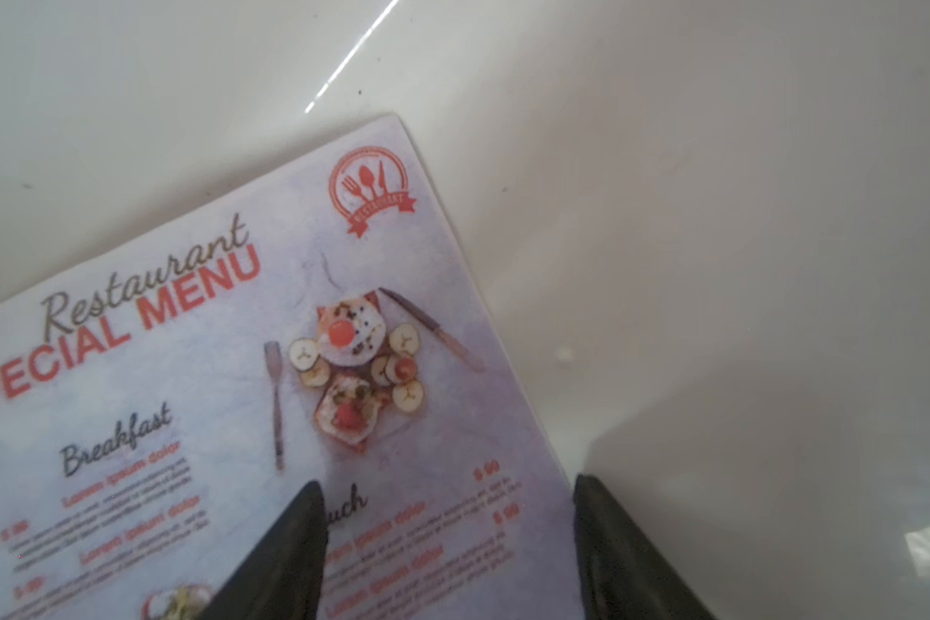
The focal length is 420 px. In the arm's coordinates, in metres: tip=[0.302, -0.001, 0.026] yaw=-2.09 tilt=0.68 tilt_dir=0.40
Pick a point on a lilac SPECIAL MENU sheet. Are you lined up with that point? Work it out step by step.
Lilac SPECIAL MENU sheet: pixel (272, 347)
Spot straight below the gripper: (479, 506)
Offset right in the picture ≈ -0.047 m
Offset up in the picture ≈ 0.032 m
Picture right, in the arm's axes = (cos(yaw), sin(yaw)) = (cos(-2.09), sin(-2.09)) = (-0.496, -0.868)
Picture up, in the arm's axes = (-sin(yaw), cos(yaw)) = (0.868, -0.496)
Move = offset right × picture right + offset up × picture up = -0.047 × (-0.496, -0.868) + 0.032 × (0.868, -0.496) = (0.051, 0.025) m
New position = tip + move = (0.302, -0.001) + (0.051, 0.025) = (0.353, 0.024) m
Distance to move = √(0.051² + 0.025²) = 0.057 m
Lined up (within 0.02 m)? 0.057 ≥ 0.02, so no
